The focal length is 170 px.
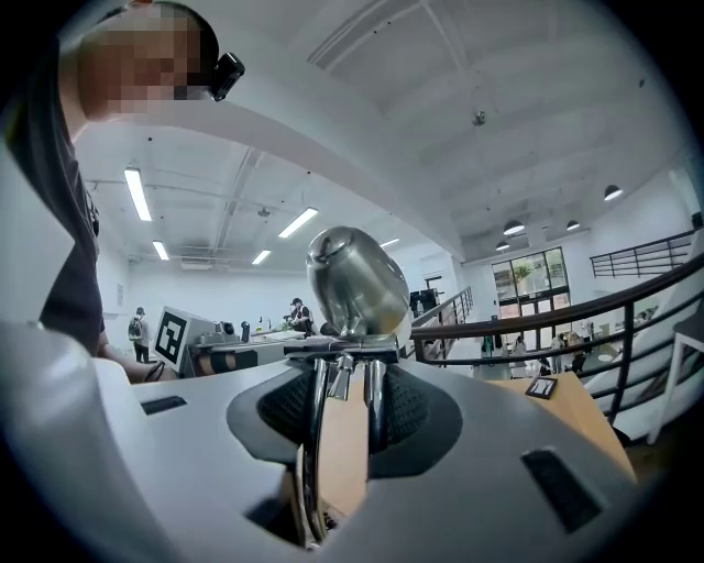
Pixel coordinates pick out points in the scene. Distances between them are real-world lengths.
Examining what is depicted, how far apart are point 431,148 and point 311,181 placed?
2.400 metres

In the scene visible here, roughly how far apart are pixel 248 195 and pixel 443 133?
3856 mm

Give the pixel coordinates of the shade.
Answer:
(355, 283)

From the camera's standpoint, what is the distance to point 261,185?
2.783 m

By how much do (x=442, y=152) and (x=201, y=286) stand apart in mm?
7406

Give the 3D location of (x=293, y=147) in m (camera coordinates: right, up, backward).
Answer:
(-0.335, 0.765, -0.810)

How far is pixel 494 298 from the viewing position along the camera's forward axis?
19.011ft

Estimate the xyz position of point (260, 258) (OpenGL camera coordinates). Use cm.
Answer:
(-265.4, 53.1, -456.4)

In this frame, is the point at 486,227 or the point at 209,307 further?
the point at 486,227

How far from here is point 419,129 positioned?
2.002 m

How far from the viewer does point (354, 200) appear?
4007 millimetres

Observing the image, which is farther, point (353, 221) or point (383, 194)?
point (353, 221)

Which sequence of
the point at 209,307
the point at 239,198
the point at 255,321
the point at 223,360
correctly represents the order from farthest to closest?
1. the point at 255,321
2. the point at 209,307
3. the point at 239,198
4. the point at 223,360

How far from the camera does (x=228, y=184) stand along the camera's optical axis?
227.8cm

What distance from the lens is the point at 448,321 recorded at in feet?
8.131

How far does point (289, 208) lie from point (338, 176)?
3202 millimetres

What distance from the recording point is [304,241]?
231.10 inches

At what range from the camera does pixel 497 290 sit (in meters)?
5.772
